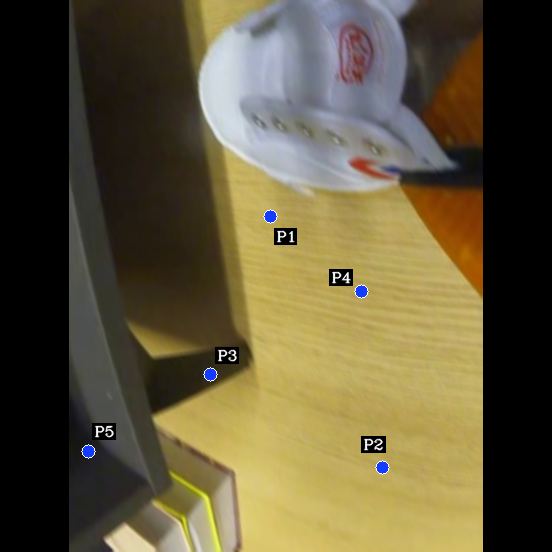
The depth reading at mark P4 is 23.9cm.
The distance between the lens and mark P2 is 28.8cm.
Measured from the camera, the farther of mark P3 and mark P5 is mark P3.
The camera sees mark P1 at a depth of 24.9cm.
